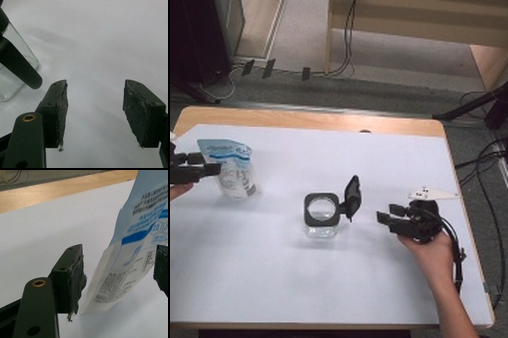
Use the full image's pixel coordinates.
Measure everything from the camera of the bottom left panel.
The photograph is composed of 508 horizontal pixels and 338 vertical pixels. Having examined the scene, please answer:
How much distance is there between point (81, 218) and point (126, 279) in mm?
198

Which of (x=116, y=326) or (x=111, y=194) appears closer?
(x=116, y=326)

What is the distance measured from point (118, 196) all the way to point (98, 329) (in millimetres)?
308

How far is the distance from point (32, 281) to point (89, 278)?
6.47 inches

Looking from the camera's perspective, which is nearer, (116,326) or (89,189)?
(116,326)

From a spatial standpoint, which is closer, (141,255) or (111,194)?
(141,255)

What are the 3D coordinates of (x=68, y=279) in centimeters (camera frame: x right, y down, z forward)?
(-0.7, 1.2, 7.5)

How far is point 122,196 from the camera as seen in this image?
379 mm

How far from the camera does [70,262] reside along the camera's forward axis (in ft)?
0.275

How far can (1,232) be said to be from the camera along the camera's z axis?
26.5 centimetres

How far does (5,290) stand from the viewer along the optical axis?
212 mm

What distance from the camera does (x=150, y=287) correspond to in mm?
238

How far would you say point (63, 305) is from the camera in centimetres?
7.9

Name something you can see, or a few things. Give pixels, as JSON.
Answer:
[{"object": "pouch", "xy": [145, 229]}]

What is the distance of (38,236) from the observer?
0.270m

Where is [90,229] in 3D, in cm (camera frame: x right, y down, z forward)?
(1.2, -4.8, 29.6)

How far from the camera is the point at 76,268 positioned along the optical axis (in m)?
0.085

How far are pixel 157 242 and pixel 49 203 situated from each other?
256 mm
